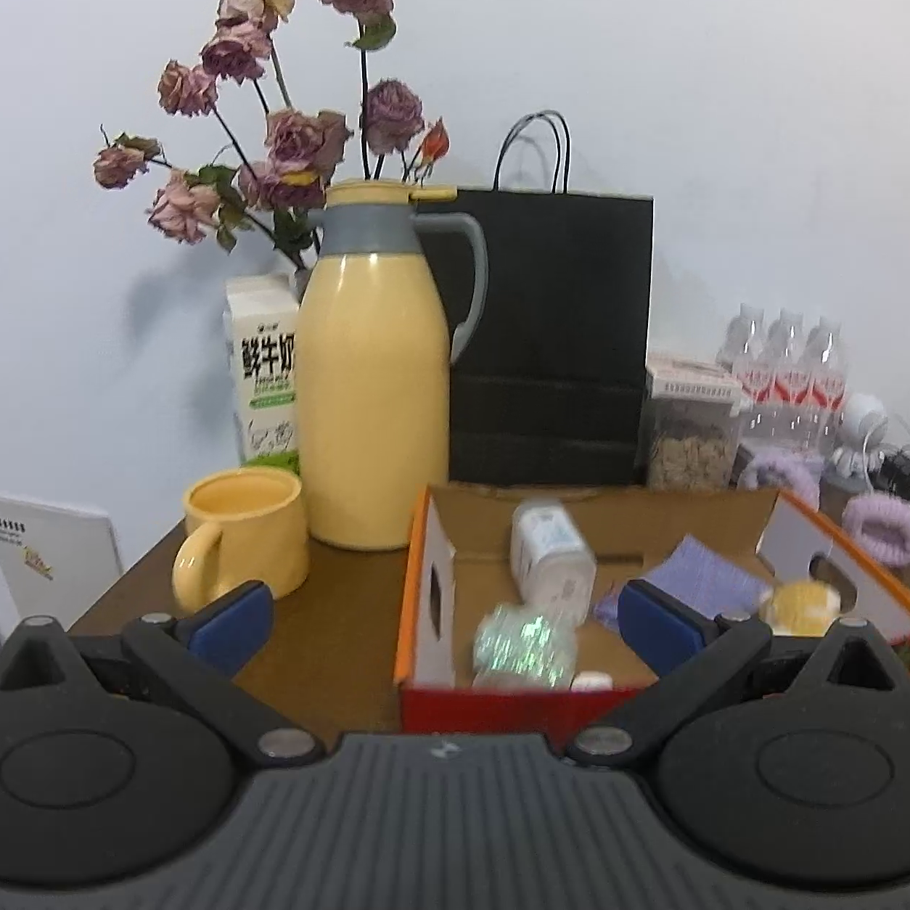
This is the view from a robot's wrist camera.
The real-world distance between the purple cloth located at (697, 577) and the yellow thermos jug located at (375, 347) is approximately 321 mm.
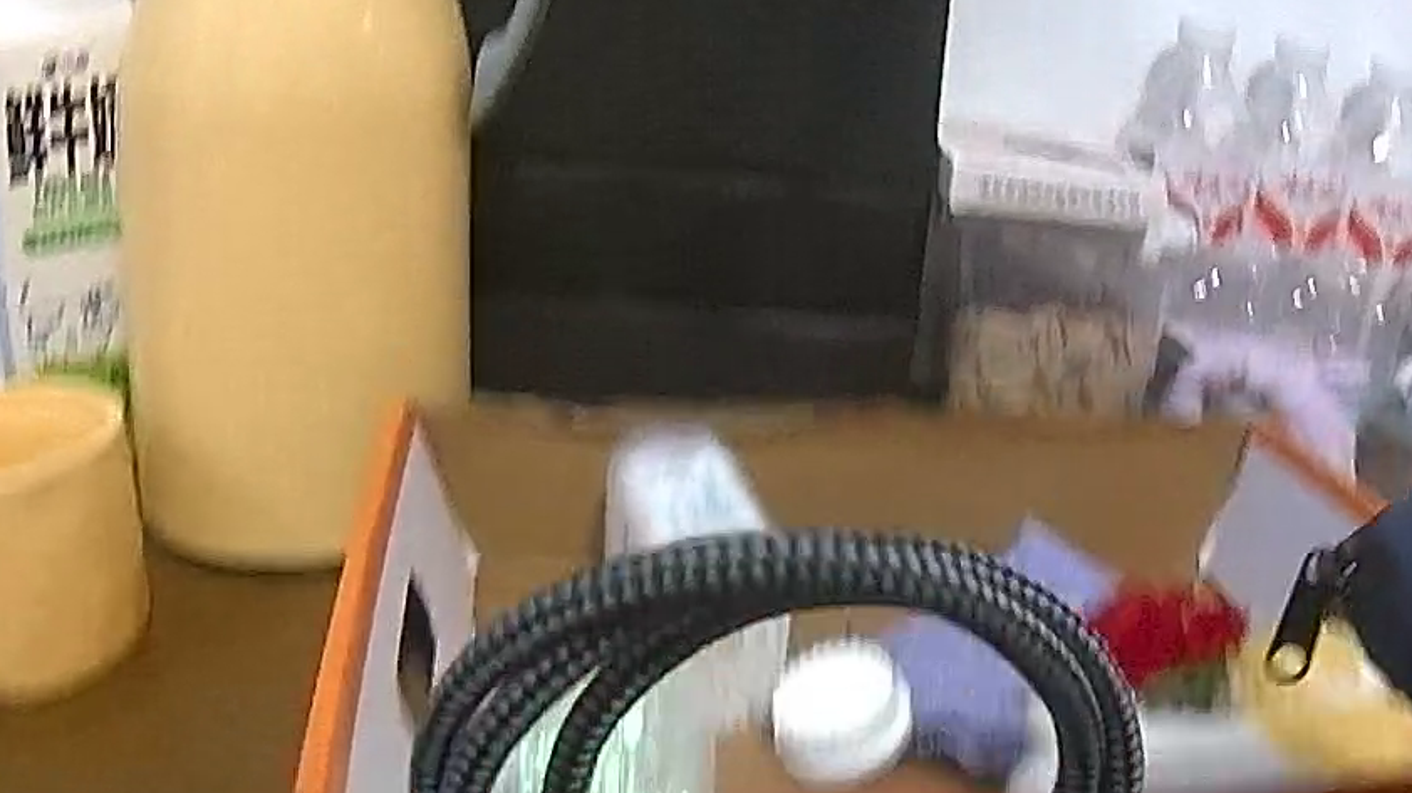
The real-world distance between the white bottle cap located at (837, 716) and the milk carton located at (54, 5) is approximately 437 mm.
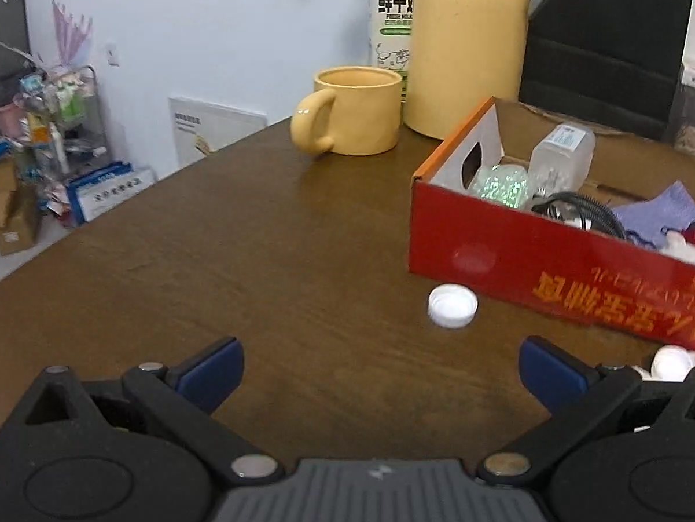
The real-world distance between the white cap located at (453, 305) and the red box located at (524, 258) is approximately 51 mm.
